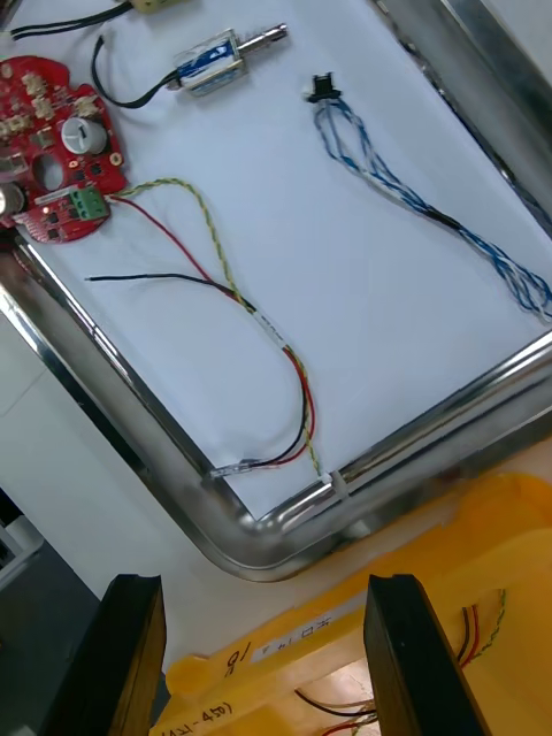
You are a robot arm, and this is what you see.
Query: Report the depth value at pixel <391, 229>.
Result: 9 inches.
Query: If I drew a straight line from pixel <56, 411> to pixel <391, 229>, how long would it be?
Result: 9 inches.
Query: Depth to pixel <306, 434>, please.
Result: 10 inches.
